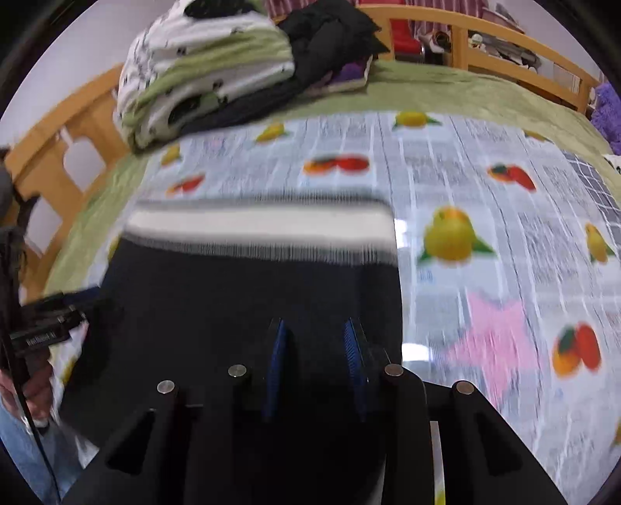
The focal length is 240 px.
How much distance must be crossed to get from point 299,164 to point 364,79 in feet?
1.15

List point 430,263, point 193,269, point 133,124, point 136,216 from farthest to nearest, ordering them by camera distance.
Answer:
point 133,124 > point 136,216 > point 430,263 > point 193,269

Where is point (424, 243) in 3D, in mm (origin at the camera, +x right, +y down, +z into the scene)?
(101, -19, 205)

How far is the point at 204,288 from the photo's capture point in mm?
151

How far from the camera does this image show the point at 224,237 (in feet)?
0.55

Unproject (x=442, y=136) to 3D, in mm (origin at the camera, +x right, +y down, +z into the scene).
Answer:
(191, -192, 285)

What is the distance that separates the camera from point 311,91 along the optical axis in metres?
0.46

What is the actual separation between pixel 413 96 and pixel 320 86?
219 mm

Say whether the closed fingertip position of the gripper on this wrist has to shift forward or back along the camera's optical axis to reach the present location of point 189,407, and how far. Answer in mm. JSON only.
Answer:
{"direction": "back", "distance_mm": 72}

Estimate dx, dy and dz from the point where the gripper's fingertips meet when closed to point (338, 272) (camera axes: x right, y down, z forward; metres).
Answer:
(0.011, -0.032, 0.002)

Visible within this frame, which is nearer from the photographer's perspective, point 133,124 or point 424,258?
point 424,258

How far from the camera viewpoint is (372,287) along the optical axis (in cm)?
12.3

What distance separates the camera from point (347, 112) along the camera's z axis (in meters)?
0.39

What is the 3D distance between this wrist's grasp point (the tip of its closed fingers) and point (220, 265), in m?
0.08

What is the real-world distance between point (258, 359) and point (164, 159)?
54.6 cm

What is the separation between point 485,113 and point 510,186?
0.938ft

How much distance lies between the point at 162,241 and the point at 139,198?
0.31 metres

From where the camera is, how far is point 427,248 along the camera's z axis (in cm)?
20.2

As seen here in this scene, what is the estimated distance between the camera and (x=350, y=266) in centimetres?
13.0

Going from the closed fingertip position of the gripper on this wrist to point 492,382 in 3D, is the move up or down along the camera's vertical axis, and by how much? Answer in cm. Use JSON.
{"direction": "down", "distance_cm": 5.3}

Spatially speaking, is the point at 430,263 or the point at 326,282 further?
the point at 430,263

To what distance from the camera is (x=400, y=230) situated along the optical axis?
0.710 feet

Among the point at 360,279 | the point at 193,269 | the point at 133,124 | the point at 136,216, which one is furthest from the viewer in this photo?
the point at 133,124

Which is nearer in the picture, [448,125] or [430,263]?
[430,263]

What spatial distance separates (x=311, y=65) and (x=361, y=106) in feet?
0.52

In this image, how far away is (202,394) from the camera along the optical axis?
6.1 centimetres

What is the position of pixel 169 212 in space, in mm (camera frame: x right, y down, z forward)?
(-148, -53, 205)
